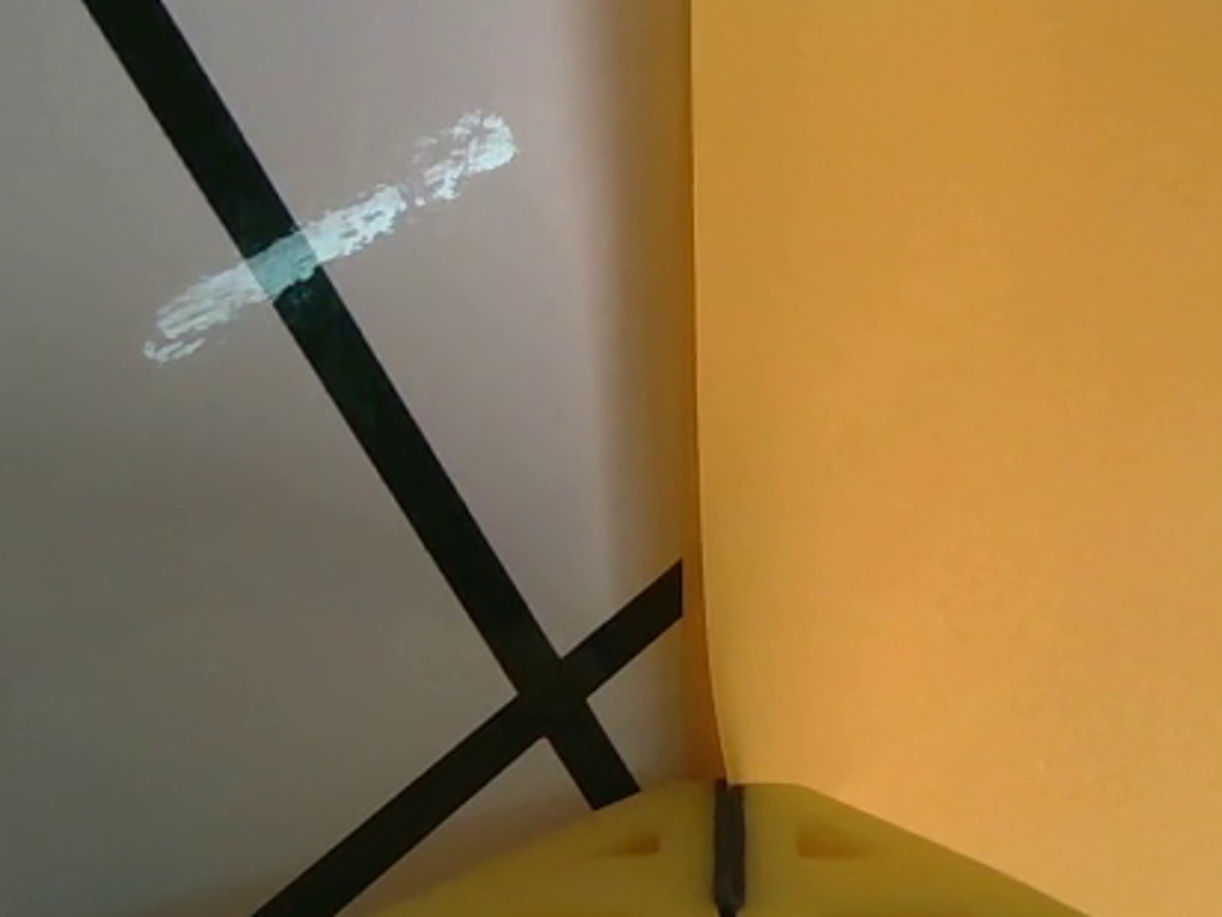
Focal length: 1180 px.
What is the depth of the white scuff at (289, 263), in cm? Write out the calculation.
True size ≈ 2.8 cm
Endpoints: (146, 356), (505, 124)
Size in the image = √((505 - 146)² + (356 - 124)²) = 427 px
Depth = focal length · true size / size in the image = 1180 · 2.8 / 427 = 7.7 cm
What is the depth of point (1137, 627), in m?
0.124
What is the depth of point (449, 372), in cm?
8.0
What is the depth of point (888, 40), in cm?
9.9
